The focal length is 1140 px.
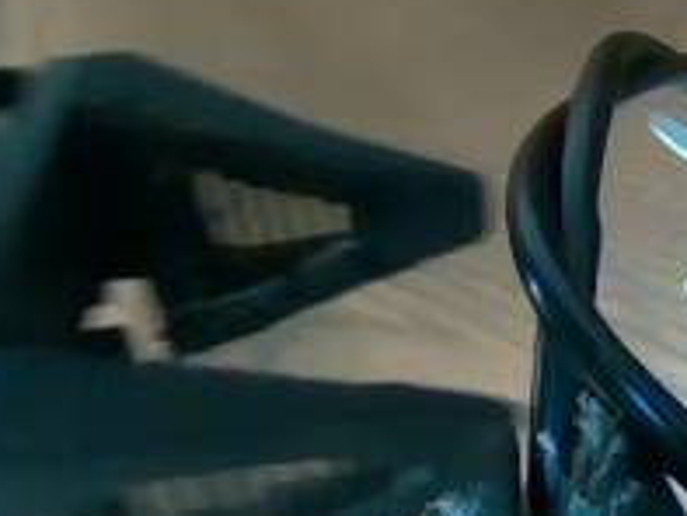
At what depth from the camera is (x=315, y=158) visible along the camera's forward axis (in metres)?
0.21

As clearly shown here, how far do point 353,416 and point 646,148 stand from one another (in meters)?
0.20

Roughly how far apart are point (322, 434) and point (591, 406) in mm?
85

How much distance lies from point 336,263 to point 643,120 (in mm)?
149

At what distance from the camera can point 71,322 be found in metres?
0.21

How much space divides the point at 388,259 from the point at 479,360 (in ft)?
0.62

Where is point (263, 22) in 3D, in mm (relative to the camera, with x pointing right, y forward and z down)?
(-33, 484, -100)

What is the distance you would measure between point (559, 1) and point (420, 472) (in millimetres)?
227

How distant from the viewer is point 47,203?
0.663ft

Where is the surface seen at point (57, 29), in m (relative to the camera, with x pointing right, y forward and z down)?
(-0.149, 0.624, -0.123)

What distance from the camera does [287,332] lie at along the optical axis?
49.7cm

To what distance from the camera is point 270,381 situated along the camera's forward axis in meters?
0.17

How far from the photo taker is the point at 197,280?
232 millimetres

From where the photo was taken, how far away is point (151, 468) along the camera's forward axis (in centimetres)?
16.3

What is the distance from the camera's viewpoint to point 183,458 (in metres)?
0.16

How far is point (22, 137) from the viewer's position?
0.20 metres

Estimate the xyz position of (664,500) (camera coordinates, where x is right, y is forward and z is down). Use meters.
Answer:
(0.023, 0.080, 0.017)
